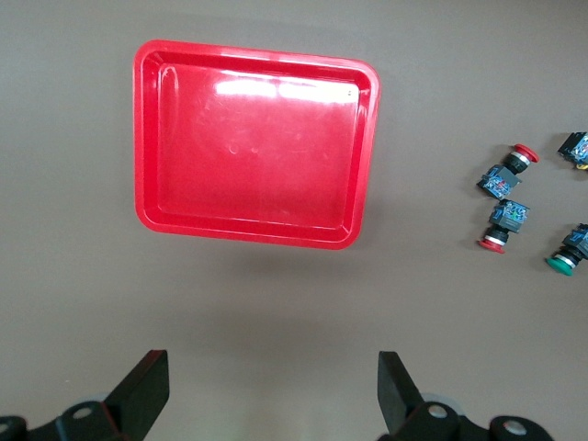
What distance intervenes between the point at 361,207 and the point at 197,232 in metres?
0.248

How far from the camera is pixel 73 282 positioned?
1.923 ft

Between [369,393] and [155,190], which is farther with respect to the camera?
[369,393]

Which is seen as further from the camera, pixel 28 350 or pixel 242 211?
pixel 28 350

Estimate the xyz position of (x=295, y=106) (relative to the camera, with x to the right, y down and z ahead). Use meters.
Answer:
(-0.002, -0.169, 0.508)

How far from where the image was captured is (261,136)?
0.520 m

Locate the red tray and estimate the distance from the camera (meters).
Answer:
[255, 55], 0.470 meters

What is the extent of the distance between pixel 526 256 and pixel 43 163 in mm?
766

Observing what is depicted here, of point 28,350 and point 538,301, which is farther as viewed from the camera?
point 28,350

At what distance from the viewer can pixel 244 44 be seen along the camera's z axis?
0.491 meters

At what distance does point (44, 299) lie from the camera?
0.596 m

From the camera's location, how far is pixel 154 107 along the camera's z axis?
0.507m

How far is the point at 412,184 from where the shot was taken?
1.757ft

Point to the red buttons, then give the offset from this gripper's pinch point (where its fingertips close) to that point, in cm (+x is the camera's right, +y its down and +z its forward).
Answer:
(504, 175), offset (30.5, -13.1, 33.6)

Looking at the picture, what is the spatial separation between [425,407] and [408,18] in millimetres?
512

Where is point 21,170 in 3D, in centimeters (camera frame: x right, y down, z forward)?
(-42.2, -8.3, 54.1)

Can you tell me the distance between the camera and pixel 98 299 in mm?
593

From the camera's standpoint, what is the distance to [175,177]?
538mm

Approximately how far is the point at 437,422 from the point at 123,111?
1.822 feet
